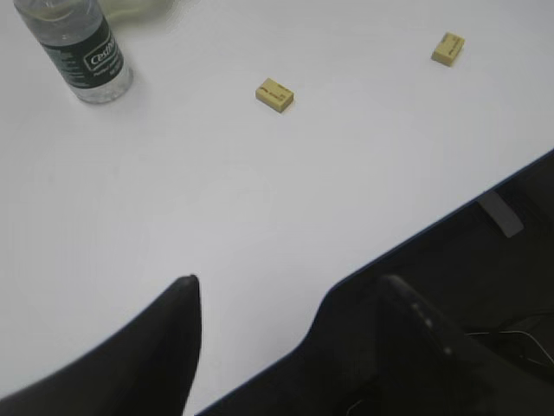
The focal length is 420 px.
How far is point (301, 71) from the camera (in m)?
0.43
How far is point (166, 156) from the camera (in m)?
0.38
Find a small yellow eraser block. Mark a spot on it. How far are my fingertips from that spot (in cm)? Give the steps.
Where the fingertips would meet: at (286, 318), depth ~ 12.0 cm
Small yellow eraser block: at (272, 93), depth ~ 40.3 cm
Ahead = object depth - fingertip depth = 40.3 - 12.0 = 28.3 cm
Right of the fingertips ~ -0.7 cm
Down from the fingertips ~ -12.9 cm
Straight-line distance = sqrt(ahead**2 + right**2 + down**2) = sqrt(28.3**2 + (-0.7)**2 + (-12.9)**2) = 31.1 cm
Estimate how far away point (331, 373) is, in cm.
95.0
